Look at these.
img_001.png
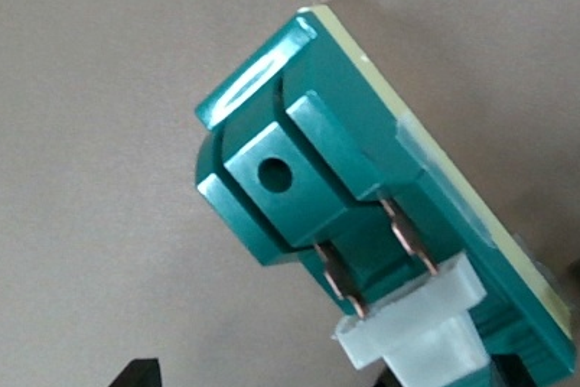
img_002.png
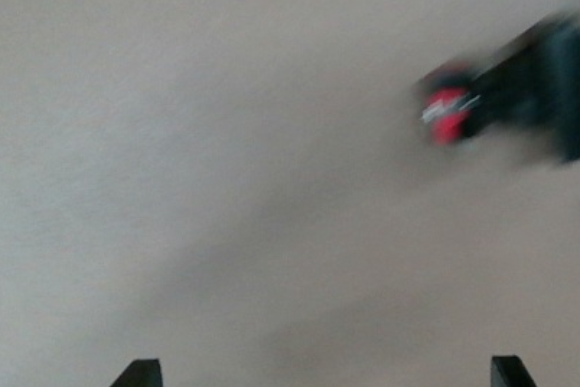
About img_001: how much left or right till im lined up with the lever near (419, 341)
Should be 2.4 centimetres right.
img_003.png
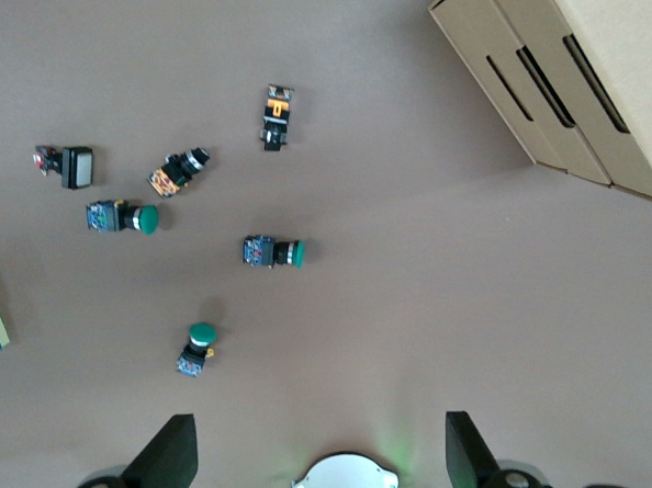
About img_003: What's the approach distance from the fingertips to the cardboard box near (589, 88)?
17.4 centimetres from the fingertips.
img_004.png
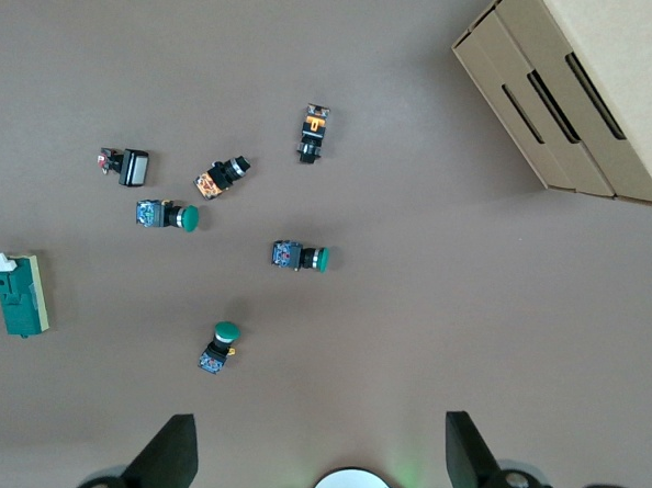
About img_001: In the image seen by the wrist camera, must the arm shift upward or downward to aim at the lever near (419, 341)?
Up, as the camera sees it.
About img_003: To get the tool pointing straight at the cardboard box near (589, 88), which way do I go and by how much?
Slide 19.3 centimetres right and 17.4 centimetres up.
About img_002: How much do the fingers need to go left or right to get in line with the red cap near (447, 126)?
4.4 centimetres right, approximately.
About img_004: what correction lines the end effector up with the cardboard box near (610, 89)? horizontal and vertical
Needs 22.7 centimetres right and 18.2 centimetres up to point at the cardboard box near (610, 89).
